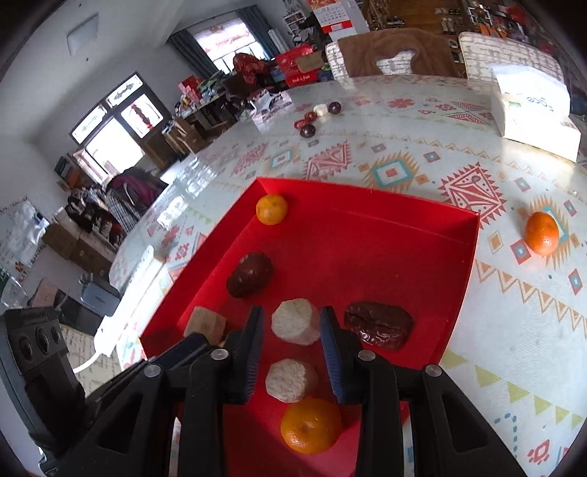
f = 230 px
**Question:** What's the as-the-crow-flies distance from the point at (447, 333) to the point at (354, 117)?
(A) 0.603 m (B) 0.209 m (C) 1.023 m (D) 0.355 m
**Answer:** D

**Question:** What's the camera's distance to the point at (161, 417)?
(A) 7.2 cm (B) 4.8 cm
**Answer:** B

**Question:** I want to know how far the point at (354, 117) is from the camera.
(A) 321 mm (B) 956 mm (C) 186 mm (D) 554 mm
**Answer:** A

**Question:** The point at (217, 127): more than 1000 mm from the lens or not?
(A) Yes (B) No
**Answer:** A

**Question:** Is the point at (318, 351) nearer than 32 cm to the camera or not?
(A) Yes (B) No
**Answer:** A

